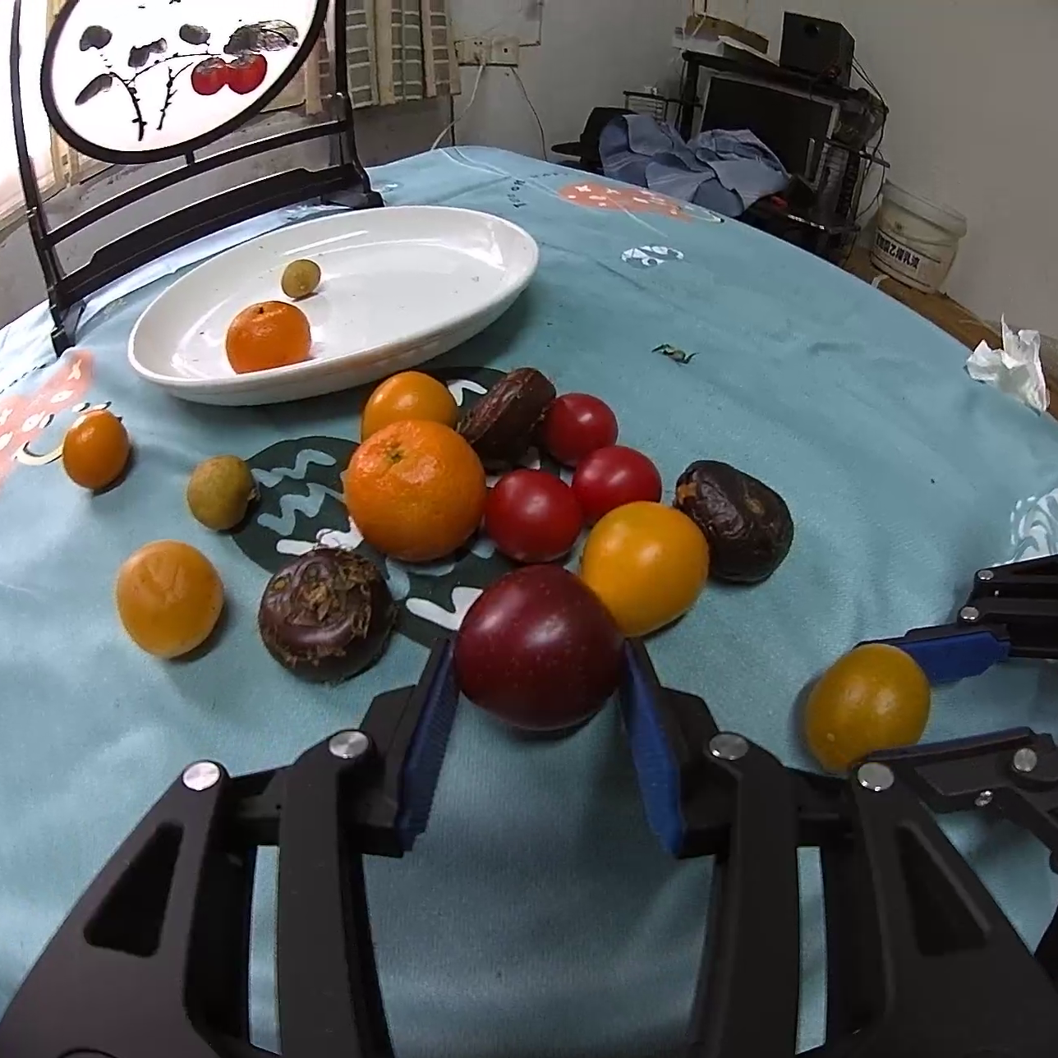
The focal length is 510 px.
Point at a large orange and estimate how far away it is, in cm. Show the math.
Location: (415, 484)
Edges: (377, 432), (455, 549)
Apparent size = √((455 − 377)² + (549 − 432)²) = 141 px
Real size ≈ 4.4 cm
Distance = focal length × real size / apparent size = 510 × 4.4 / 141 = 15.9 cm
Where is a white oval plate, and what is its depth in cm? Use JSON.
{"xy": [411, 279], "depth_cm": 29.6}
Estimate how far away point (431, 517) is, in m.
0.148
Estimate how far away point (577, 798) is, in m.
0.117
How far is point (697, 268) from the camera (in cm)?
31.5
